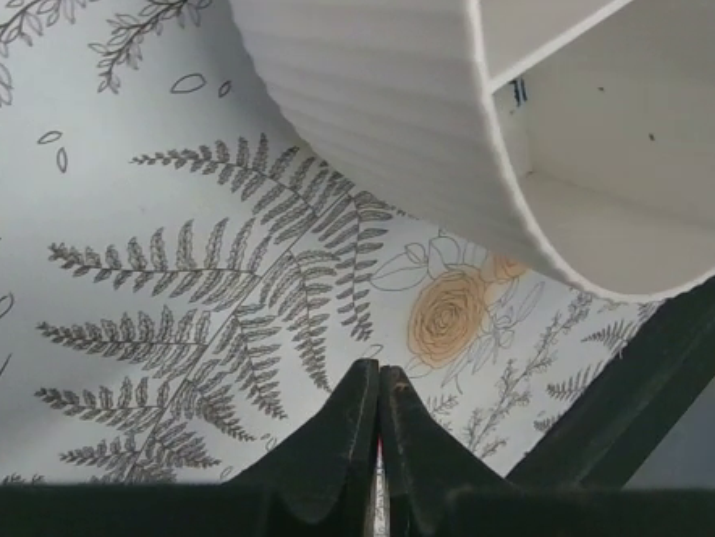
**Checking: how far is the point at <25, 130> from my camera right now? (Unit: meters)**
0.139 m

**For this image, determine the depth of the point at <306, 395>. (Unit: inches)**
8.3 in

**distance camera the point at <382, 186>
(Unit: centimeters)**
12.9 cm

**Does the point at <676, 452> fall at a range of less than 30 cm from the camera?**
No

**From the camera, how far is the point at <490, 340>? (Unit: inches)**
10.3 in

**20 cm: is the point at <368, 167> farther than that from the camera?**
No

